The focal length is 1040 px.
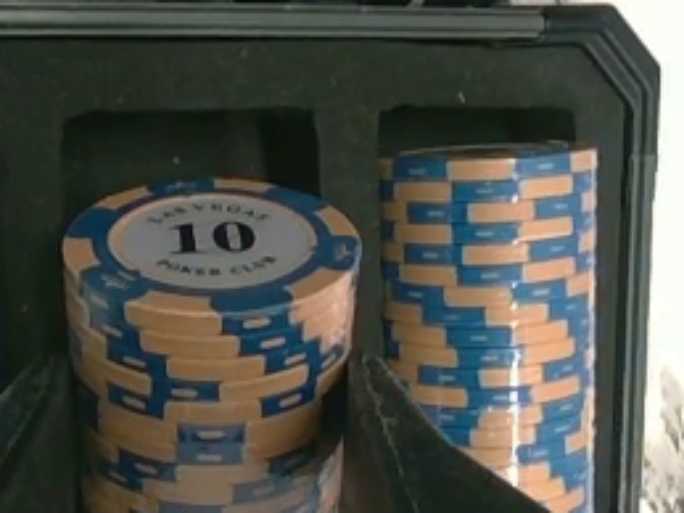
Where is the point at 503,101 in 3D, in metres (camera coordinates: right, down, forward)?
(0.027, -0.027, 0.180)

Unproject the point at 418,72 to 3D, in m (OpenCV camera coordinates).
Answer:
(0.012, -0.030, 0.172)

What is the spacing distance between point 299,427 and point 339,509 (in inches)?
0.87

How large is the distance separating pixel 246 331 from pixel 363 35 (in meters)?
0.07

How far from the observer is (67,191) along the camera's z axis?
0.17m

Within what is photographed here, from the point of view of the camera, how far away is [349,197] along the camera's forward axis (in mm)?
170

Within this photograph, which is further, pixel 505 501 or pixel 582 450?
pixel 582 450

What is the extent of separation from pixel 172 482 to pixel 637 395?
0.10 metres

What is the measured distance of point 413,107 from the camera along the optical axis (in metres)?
0.18

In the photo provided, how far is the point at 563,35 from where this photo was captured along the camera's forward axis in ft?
0.60

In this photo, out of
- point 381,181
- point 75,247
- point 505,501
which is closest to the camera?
point 505,501

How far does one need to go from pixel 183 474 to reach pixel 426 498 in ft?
0.16

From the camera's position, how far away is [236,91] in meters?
0.16

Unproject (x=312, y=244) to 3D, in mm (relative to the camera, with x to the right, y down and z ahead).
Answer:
(-4, -2, 136)

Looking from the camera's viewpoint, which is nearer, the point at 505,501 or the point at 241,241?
the point at 505,501

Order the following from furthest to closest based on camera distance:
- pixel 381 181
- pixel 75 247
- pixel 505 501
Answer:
pixel 381 181 > pixel 75 247 > pixel 505 501

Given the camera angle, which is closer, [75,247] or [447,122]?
[75,247]

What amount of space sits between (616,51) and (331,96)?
5.6 centimetres

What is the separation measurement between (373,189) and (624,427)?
0.07 meters

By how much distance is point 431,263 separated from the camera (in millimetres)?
168

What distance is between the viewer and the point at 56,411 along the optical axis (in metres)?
0.12

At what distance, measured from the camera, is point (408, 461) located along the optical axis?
0.10m

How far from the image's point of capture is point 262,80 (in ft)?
0.53
